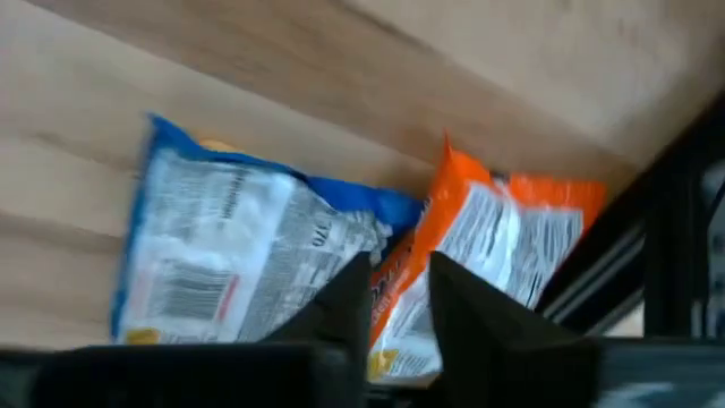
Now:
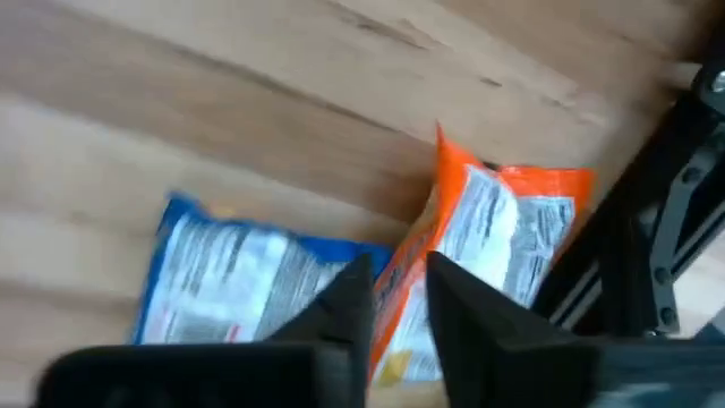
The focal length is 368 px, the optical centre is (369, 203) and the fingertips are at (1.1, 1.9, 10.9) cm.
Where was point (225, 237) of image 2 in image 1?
[221, 175]
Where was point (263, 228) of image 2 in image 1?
[265, 166]
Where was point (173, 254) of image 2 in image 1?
[159, 192]
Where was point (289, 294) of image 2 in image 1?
[296, 243]
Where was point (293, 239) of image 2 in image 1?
[302, 181]
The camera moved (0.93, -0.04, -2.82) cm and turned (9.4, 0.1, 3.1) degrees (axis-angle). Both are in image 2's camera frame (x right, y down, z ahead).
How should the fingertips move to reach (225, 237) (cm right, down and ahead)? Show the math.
Match in image 1: (221, 175)
Lens distortion: small
With the camera's turn undone = (221, 175) rotated by (-9.4, -0.1, -3.1) degrees = (220, 244)
Shift in y = 244 - 237 = 7 px, too small to triangulate
Estimated depth: about 15.4 cm
Right of the camera = (x - centre x) * depth / focal length = (225 - 369) * 15.4 / 368 = -6.0 cm
Down from the camera = (y - centre y) * depth / focal length = (237 - 203) * 15.4 / 368 = 1.4 cm
Offset = (right, down, depth) - fingertips = (-6.0, 1.4, 15.4) - (1.1, 1.9, 10.9) = (-7.1, -0.5, 4.5) cm
Would the fingertips close on that exact spot? no
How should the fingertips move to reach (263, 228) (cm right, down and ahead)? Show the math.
Match in image 1: (265, 166)
Lens distortion: small
With the camera's turn undone = (265, 166) rotated by (-9.4, -0.1, -3.1) degrees = (264, 232)
Shift in y = 232 - 228 = 4 px, too small to triangulate
Estimated depth: about 16.1 cm
Right of the camera = (x - centre x) * depth / focal length = (263 - 369) * 16.1 / 368 = -4.6 cm
Down from the camera = (y - centre y) * depth / focal length = (228 - 203) * 16.1 / 368 = 1.1 cm
Offset = (right, down, depth) - fingertips = (-4.6, 1.1, 16.1) - (1.1, 1.9, 10.9) = (-5.7, -0.8, 5.2) cm
Would the fingertips close on that exact spot? no
